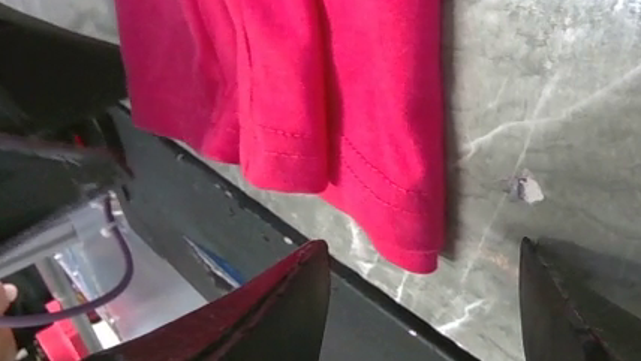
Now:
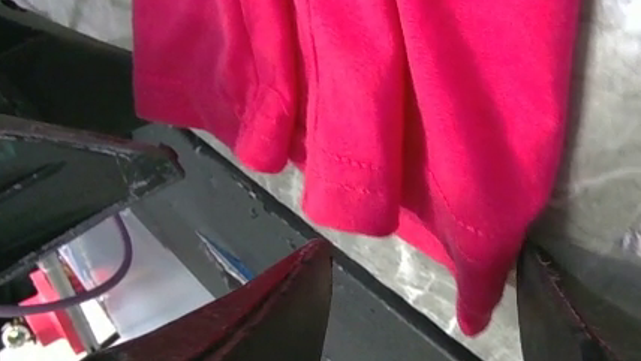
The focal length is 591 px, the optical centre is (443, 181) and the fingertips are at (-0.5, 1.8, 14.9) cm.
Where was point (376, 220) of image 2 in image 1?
[312, 181]
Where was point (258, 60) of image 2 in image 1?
[223, 63]
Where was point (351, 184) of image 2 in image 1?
[287, 152]
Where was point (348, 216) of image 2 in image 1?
[286, 178]
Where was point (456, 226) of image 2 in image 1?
[381, 187]
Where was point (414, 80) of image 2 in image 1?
[328, 61]
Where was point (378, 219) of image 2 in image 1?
[313, 180]
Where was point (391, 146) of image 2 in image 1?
[316, 118]
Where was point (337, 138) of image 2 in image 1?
[272, 114]
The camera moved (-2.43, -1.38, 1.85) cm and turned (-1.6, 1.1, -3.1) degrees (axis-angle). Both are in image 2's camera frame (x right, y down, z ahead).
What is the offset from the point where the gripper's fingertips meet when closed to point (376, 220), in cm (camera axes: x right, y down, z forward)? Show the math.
Match in image 1: (312, 181)
Lens distortion: small
Corrected for the turn = (312, 181) rotated by (1.6, -1.1, 3.1) degrees = (301, 157)
Parallax in x = 301 - 376 = -75 px
Pixels from centre = 301 - 443 = -142 px
Depth = (focal length · move right - pixels from centre · move ahead) / parallax = (591 · (-2.43) - (-142) · 1.85) / (-75) = (-1436.13 - (-262.7)) / (-75) = -1173.43 / (-75) = 15.6 cm
Right of the camera = (x - centre x) · depth / focal length = (376 - 443) · 15.6 / 591 = -1.8 cm
Down from the camera = (y - centre y) · depth / focal length = (220 - 181) · 15.6 / 591 = 1.0 cm
Offset = (right, down, depth) - fingertips = (-1.8, 1.0, 15.6) - (-0.5, 1.8, 14.9) = (-1.3, -0.8, 0.7) cm
Between the fingers? maybe
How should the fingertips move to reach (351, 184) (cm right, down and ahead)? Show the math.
Match in image 1: (287, 152)
Lens distortion: small
Corrected for the turn = (287, 152) rotated by (1.6, -1.1, 3.1) degrees = (277, 126)
Parallax in x = 277 - 351 = -74 px
Pixels from centre = 277 - 443 = -166 px
Depth = (focal length · move right - pixels from centre · move ahead) / parallax = (591 · (-2.43) - (-166) · 1.85) / (-74) = (-1436.13 - (-307.1)) / (-74) = -1129.03 / (-74) = 15.3 cm
Right of the camera = (x - centre x) · depth / focal length = (351 - 443) · 15.3 / 591 = -2.4 cm
Down from the camera = (y - centre y) · depth / focal length = (184 - 181) · 15.3 / 591 = 0.1 cm
Offset = (right, down, depth) - fingertips = (-2.4, 0.1, 15.3) - (-0.5, 1.8, 14.9) = (-1.9, -1.7, 0.4) cm
Between the fingers? no
